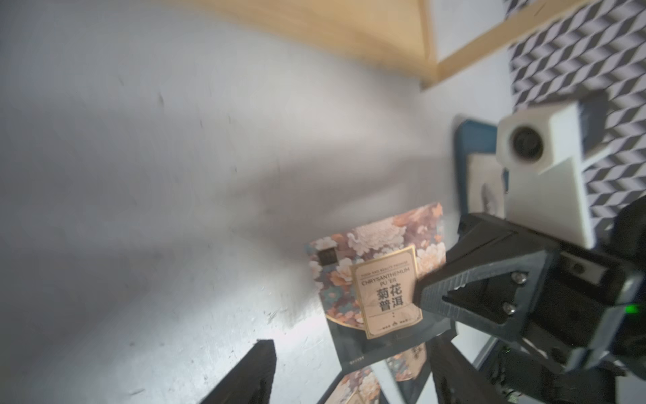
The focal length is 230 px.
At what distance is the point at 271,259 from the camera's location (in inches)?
6.27

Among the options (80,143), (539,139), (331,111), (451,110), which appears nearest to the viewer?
(80,143)

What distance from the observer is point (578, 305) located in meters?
0.127

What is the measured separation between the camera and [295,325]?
16.9 centimetres

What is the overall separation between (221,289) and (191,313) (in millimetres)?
19

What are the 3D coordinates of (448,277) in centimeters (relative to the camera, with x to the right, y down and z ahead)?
(6.1, 3.3, 12.8)

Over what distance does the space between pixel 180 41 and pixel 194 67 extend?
13 millimetres

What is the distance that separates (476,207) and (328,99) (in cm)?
27.7

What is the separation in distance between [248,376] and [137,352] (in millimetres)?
86

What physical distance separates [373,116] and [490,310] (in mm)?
183

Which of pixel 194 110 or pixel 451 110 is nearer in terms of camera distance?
pixel 194 110

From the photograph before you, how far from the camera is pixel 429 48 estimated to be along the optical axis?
0.244m

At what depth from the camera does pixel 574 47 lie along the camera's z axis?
0.457 metres

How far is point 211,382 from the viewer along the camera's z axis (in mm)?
135

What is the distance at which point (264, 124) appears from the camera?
0.517 feet

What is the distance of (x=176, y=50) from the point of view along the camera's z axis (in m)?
0.127

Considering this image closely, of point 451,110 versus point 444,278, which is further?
point 451,110

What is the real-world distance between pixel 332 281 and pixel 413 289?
48 millimetres

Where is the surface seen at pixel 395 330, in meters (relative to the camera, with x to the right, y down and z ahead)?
(0.032, 0.065, 0.135)

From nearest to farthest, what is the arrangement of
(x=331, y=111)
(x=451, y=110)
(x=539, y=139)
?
(x=539, y=139)
(x=331, y=111)
(x=451, y=110)

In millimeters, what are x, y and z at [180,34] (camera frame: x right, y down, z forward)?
(-92, -96, 128)

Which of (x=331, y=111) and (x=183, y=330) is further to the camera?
(x=331, y=111)

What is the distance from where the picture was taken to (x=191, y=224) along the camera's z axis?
0.131 meters
